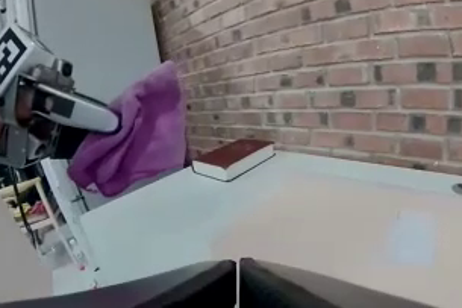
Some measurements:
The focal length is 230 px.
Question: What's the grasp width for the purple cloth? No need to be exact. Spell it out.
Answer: ten centimetres

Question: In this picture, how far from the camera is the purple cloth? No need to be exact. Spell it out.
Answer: twenty-five centimetres

